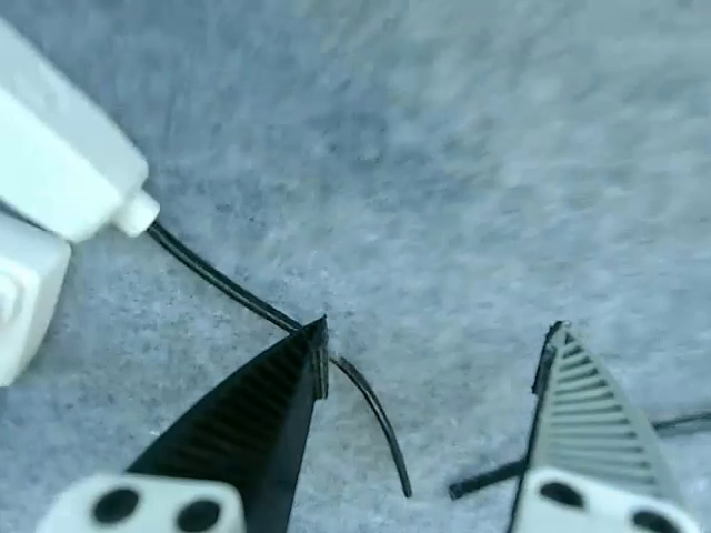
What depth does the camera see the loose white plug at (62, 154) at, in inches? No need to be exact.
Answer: About 4 in
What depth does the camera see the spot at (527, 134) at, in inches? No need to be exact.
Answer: About 5 in
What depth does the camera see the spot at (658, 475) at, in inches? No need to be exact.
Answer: About 3 in
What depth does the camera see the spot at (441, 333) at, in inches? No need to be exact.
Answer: About 6 in
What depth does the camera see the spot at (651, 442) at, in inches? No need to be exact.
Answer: About 3 in
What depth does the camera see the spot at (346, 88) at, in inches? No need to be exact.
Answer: About 5 in
